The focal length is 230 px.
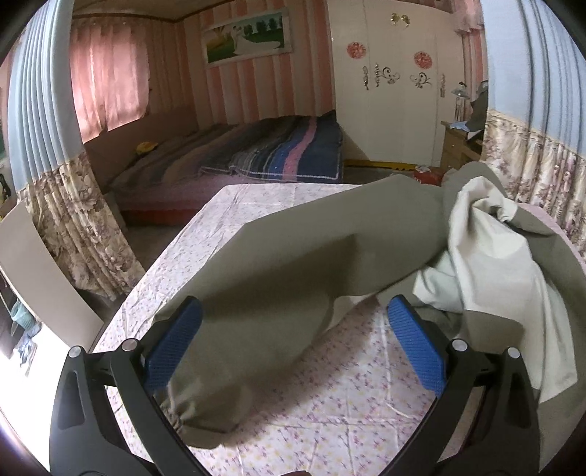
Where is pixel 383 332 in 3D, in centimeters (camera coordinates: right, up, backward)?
(10.2, -10.7, -22.8)

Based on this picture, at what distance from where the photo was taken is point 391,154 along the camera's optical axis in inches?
94.09

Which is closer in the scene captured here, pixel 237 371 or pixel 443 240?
pixel 237 371

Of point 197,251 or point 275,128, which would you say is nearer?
point 197,251

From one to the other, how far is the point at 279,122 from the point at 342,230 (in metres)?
2.705

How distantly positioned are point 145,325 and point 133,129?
275.9 centimetres

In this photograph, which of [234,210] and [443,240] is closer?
[443,240]

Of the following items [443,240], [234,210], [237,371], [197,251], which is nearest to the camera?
[237,371]

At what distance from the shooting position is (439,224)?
230 millimetres

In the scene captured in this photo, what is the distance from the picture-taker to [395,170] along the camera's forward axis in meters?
2.417

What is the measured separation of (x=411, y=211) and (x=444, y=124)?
2.094m

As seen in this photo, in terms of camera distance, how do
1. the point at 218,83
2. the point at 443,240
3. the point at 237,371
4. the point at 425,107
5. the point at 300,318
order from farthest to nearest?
the point at 218,83
the point at 425,107
the point at 443,240
the point at 300,318
the point at 237,371

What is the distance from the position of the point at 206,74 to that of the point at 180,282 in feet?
11.756

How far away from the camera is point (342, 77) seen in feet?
6.482

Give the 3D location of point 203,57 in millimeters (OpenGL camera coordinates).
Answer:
(-1341, 2696, -2399)

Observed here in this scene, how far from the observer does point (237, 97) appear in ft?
9.193

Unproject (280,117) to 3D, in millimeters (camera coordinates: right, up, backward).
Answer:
(-171, 1662, -2821)

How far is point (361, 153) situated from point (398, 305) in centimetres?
268.7

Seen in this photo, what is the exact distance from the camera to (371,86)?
77.32 inches

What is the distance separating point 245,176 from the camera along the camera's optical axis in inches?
53.27

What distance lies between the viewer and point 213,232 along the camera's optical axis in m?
0.416

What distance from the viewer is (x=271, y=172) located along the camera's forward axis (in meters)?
1.312

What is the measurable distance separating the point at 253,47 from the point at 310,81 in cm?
98.2
